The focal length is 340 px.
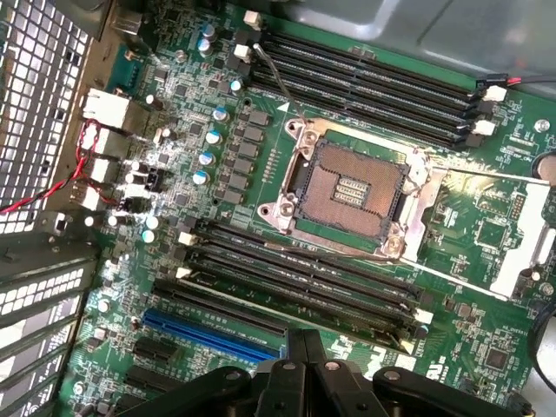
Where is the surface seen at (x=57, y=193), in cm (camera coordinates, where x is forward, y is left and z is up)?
(19.6, 12.7, 1.1)

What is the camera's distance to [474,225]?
0.213 meters

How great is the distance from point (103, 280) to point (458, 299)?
0.230 metres

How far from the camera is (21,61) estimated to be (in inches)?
5.82

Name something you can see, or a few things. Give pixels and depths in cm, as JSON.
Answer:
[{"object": "open CPU socket", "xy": [353, 188], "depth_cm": 21.6}]

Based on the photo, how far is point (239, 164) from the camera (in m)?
0.213

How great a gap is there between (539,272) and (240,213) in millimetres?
192

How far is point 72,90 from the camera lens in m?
0.183

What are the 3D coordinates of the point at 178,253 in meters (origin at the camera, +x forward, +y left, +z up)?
(0.203, 0.059, -0.024)

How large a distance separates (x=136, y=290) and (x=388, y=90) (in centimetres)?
20.5

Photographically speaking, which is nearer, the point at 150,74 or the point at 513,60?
the point at 513,60

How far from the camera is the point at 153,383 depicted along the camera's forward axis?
0.218 m

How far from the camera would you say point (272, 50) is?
21.2cm

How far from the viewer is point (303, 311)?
202 mm

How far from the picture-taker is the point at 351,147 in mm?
215

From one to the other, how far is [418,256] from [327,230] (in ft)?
0.197

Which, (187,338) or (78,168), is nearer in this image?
(78,168)
